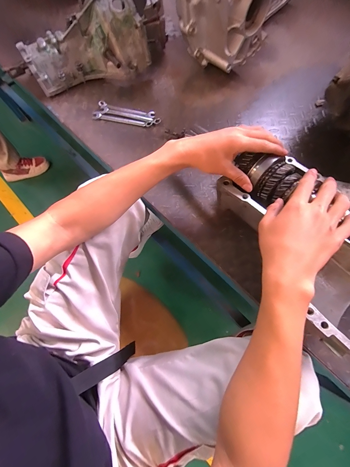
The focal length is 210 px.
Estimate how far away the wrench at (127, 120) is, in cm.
55.2
